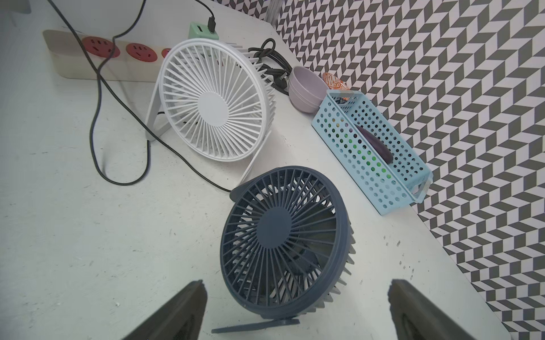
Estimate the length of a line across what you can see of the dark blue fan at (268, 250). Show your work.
Actual size ≈ 10.5 cm
Endpoints: (220, 246), (349, 257)
Size in the image = √((349 - 220)² + (257 - 246)²) = 129 px
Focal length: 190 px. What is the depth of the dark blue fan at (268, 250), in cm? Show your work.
Distance = focal length · actual size / size in the image = 190 · 10.5 / 129 = 15.5 cm
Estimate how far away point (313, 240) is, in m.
0.149
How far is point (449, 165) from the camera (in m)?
0.456
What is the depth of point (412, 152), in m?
0.491
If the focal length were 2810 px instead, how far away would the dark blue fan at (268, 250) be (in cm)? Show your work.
Distance = focal length · actual size / size in the image = 2810 · 10.5 / 129 = 228.7 cm
